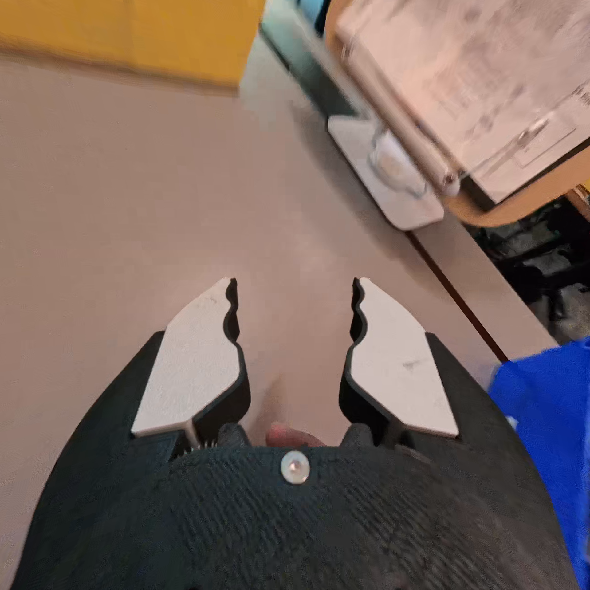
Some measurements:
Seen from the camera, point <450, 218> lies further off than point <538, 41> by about 0.230 m.
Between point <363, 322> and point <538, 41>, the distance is 0.345 m.
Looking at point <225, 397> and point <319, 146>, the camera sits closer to point <225, 397>.
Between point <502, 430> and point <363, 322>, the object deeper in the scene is point <363, 322>.
